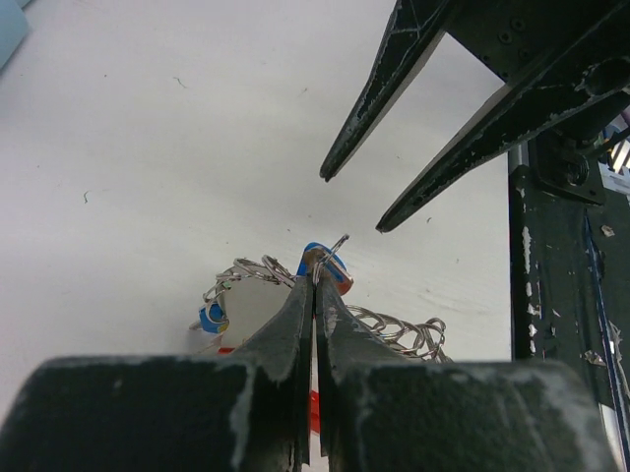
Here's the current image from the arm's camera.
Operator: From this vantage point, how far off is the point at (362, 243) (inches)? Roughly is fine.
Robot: ~11 inches
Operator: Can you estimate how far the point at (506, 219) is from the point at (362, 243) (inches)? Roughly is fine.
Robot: ~5 inches
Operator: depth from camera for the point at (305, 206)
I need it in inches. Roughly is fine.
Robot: ~11 inches
